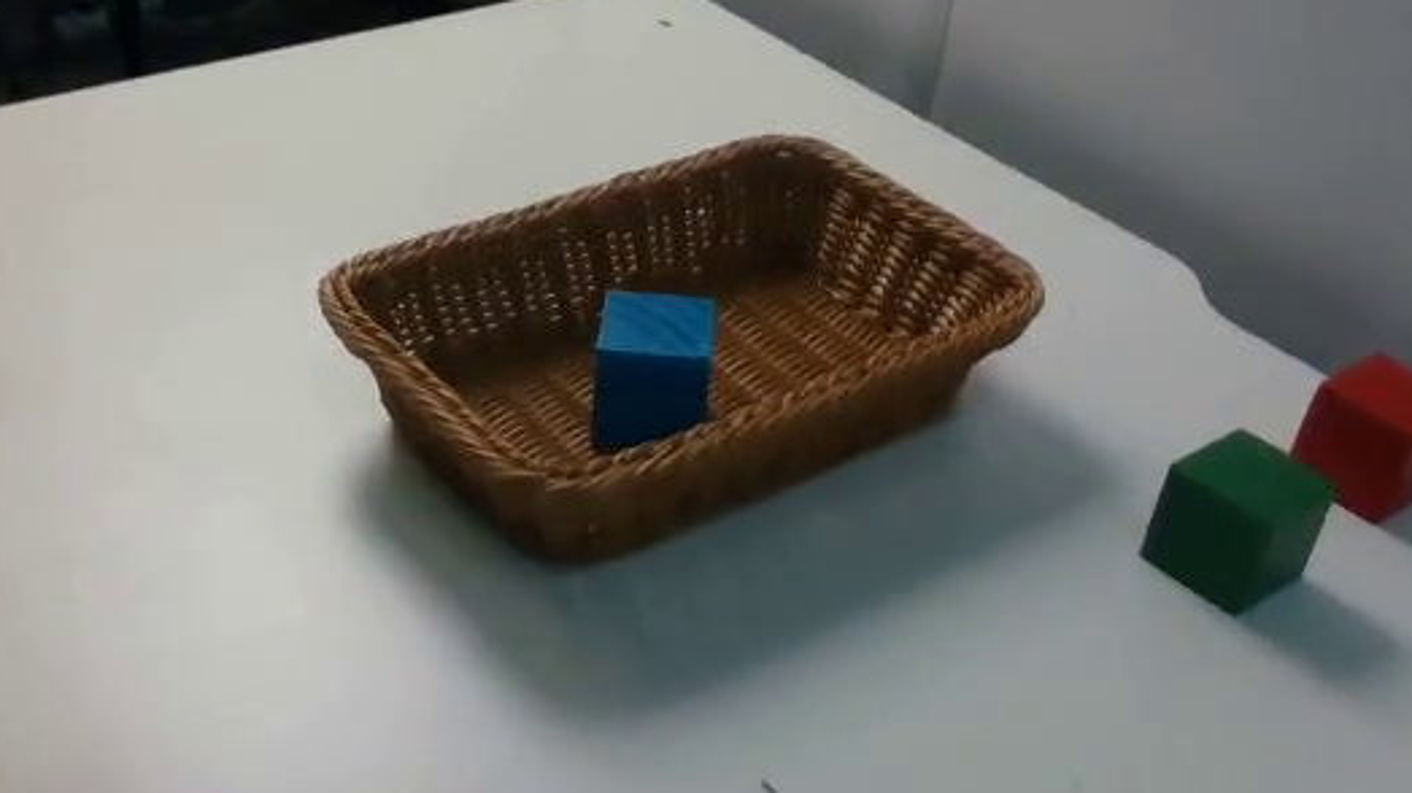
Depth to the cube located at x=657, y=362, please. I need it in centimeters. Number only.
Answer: 70.0
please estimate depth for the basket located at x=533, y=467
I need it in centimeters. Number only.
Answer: 63.1
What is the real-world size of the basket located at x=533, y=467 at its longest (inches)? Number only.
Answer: 11.7
